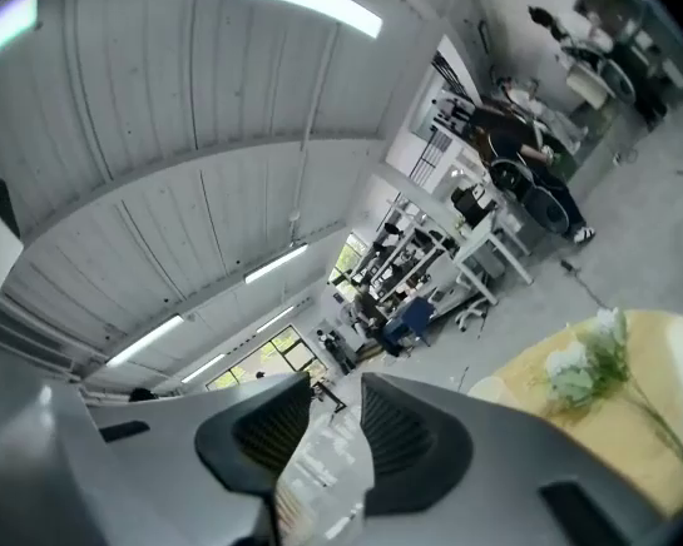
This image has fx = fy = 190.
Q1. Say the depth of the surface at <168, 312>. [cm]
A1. 209.1

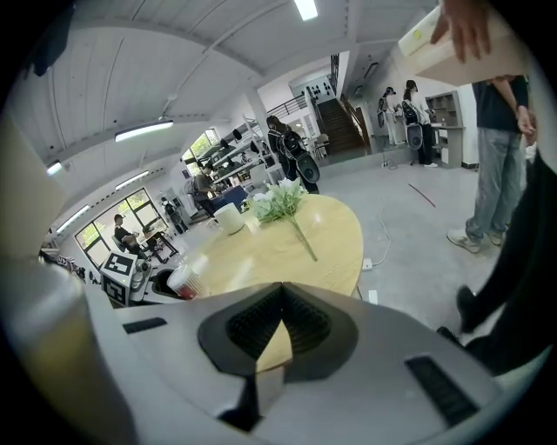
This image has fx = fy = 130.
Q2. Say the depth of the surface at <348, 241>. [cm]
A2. 22.1

